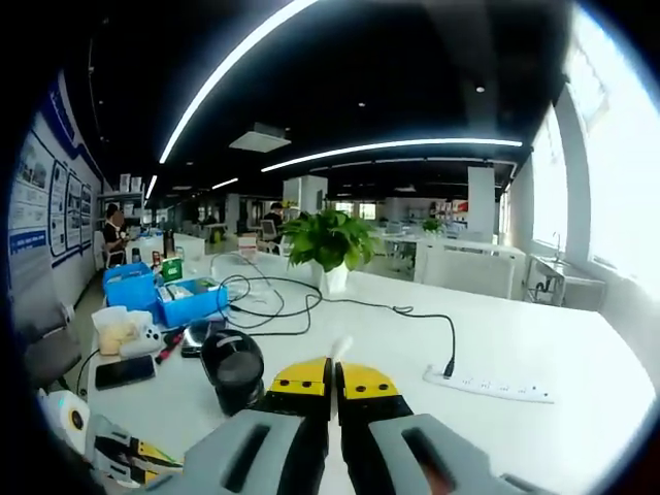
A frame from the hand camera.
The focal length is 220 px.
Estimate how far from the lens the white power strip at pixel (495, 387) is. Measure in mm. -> 278 mm.
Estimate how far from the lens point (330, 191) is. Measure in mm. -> 5155 mm.
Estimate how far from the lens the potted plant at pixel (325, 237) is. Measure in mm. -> 722 mm.
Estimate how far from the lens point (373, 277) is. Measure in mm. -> 1012 mm.
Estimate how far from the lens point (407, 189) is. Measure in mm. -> 4819 mm.
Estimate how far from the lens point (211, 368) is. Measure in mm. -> 218 mm.
